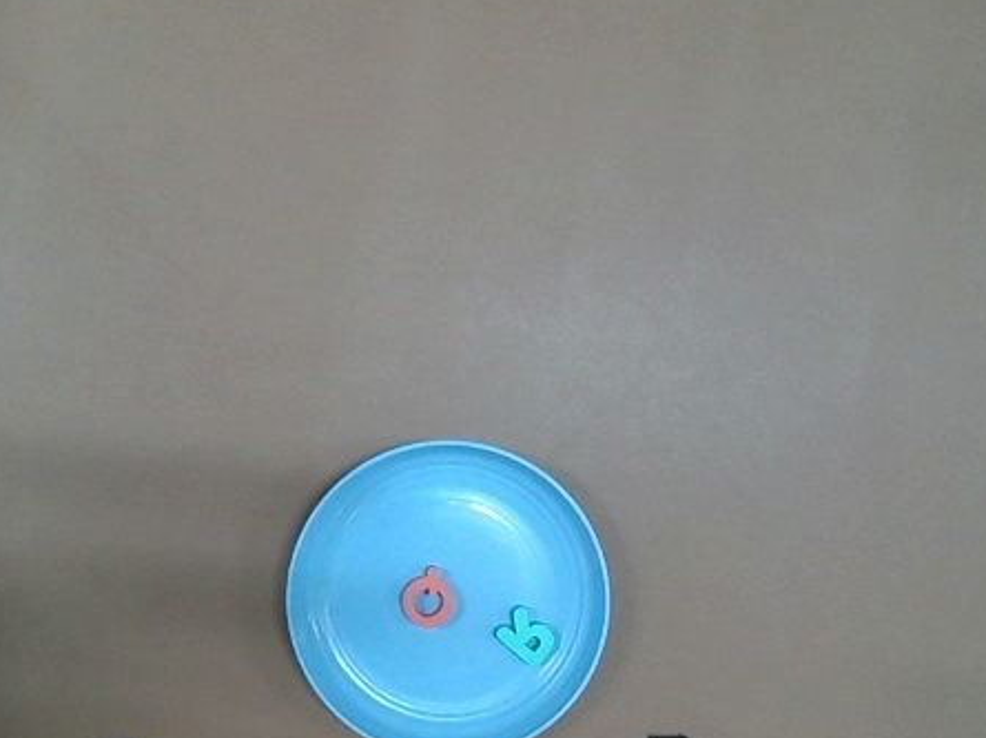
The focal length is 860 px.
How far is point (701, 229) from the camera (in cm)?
53.6
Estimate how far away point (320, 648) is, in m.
0.53
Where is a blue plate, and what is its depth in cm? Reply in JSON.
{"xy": [450, 579], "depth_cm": 53.9}
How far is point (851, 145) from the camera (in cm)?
53.3
